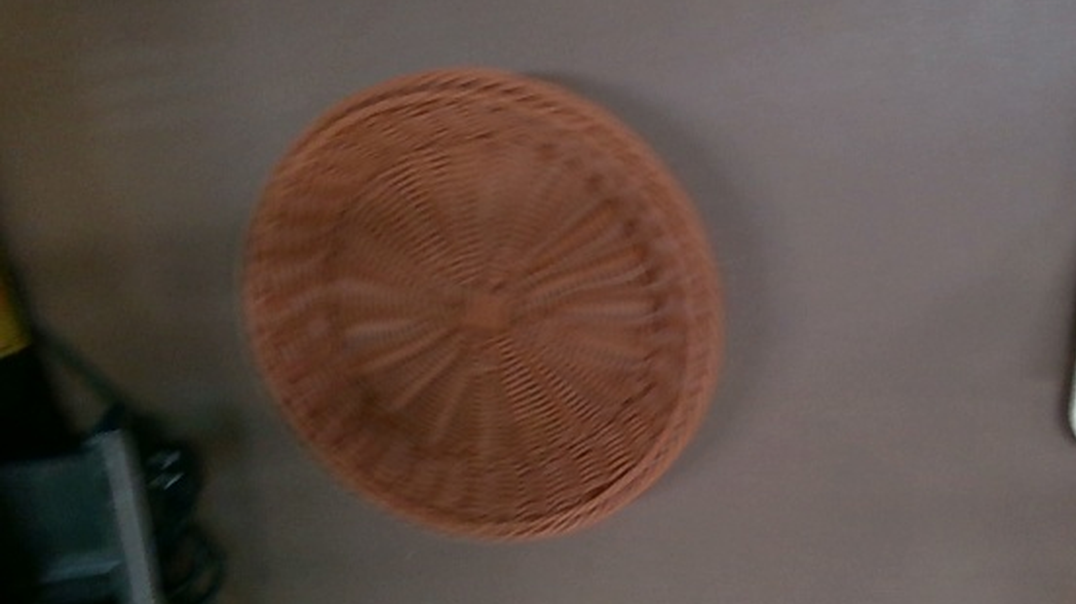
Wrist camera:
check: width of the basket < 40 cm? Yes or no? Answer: Yes.
